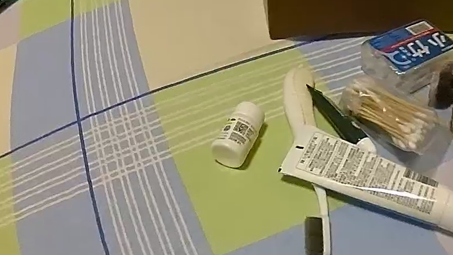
**Question:** If a hook dragged the white tube horizontally until it lined up with the picture's centre, would it move right or left?
**Answer:** left

**Question:** Which direction, right or left from the camera's perspective, does the white tube travel if someone pushes it directly toward the small white bottle near (237, 135)?
**Answer:** left

**Question:** Suppose the image is rotated 180 degrees. Which of the blue-labelled packet near (410, 51) or the small white bottle near (237, 135) would end up nearer the top edge?
**Answer:** the small white bottle

**Question:** In photo terms, if a rope tied to the blue-labelled packet near (410, 51) is pulled leftwards, does the blue-labelled packet near (410, 51) move toward the centre or away from the centre?
**Answer:** toward the centre

**Question:** A tray lid slides in from the camera's right side. Which is hidden first: the small white bottle near (237, 135) or the blue-labelled packet near (410, 51)?
**Answer:** the blue-labelled packet

**Question:** In OpenGL-style texture coordinates with v = 0 at the bottom of the image, which has the smaller v, the blue-labelled packet near (410, 51) or the small white bottle near (237, 135)?
**Answer:** the small white bottle

